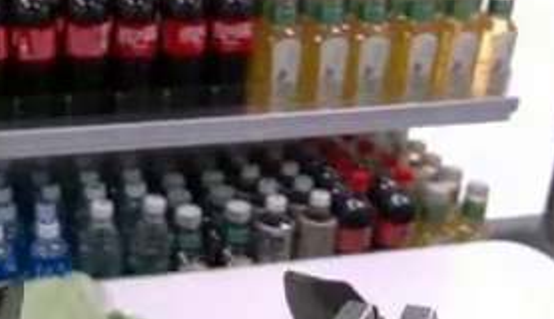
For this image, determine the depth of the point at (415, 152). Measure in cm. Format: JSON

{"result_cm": 131.4}

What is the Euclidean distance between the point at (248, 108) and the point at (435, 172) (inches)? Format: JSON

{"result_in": 16.3}

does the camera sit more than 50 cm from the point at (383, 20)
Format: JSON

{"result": true}

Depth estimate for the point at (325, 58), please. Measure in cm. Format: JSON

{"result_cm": 102.7}

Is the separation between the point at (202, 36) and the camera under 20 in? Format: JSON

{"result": false}

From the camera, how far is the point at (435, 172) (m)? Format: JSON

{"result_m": 1.261}

